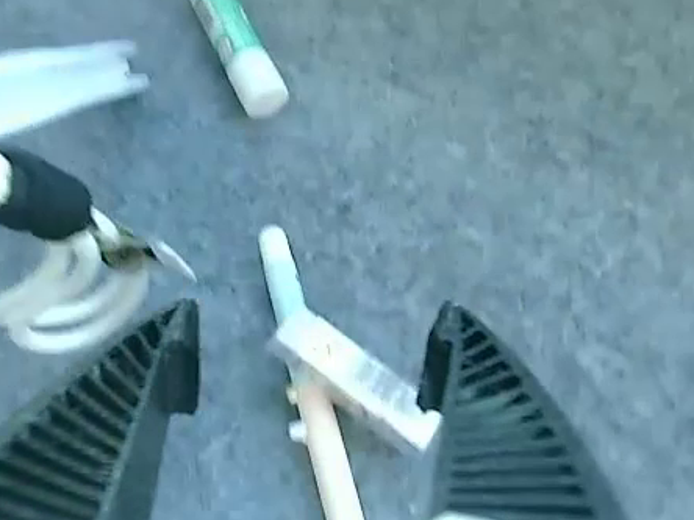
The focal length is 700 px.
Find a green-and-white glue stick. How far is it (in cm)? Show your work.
Position in the image: (233, 55)
Edge pixels: (212, 46), (252, 26)
Size in pixels = √((252 - 212)² + (46 - 26)²) = 45 px
Real size ≈ 1.9 cm
Depth = focal length × real size / size in pixels = 700 × 1.9 / 45 = 29.6 cm
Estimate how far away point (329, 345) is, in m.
0.230
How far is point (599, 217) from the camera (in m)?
0.258
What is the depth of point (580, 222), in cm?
25.8
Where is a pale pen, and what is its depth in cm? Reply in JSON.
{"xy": [319, 411], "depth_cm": 23.8}
